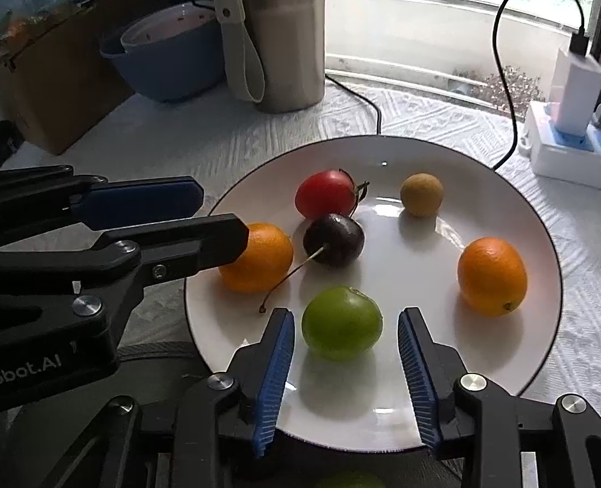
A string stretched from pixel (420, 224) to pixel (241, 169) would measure 136 millimetres.
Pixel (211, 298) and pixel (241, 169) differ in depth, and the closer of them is pixel (211, 298).
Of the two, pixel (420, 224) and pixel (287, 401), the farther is pixel (420, 224).
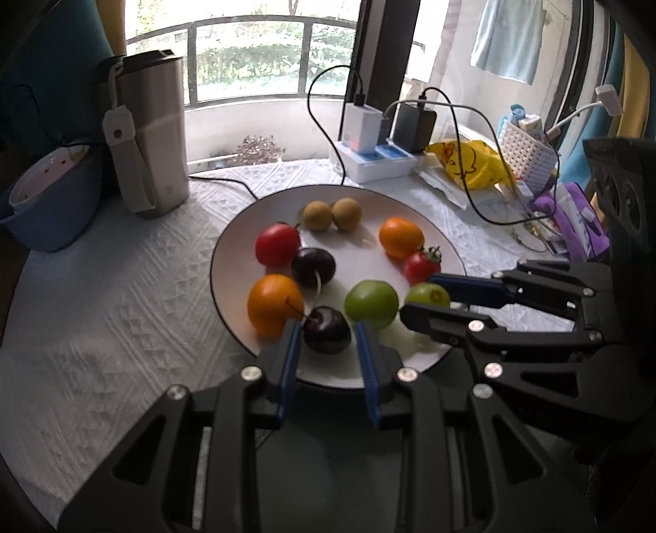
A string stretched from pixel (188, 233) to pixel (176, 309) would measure 79 millimetres.
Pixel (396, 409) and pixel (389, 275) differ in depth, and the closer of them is pixel (396, 409).
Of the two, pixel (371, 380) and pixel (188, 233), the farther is pixel (188, 233).
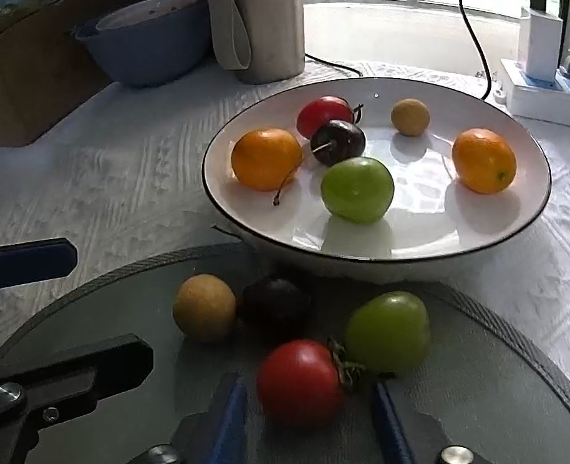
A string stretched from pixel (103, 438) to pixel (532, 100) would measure 339 millimetres.
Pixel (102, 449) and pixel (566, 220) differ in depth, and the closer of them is pixel (102, 449).
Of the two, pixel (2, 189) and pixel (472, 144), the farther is pixel (2, 189).
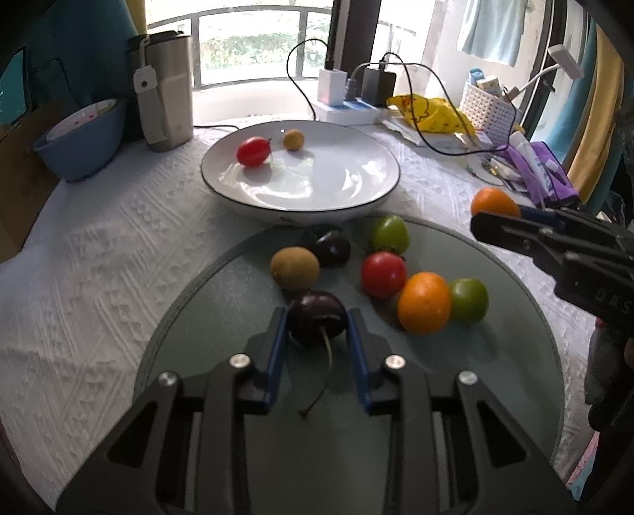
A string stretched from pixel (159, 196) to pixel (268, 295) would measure 156 millimetres.
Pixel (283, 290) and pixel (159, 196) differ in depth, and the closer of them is pixel (283, 290).
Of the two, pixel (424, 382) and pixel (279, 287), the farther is pixel (279, 287).
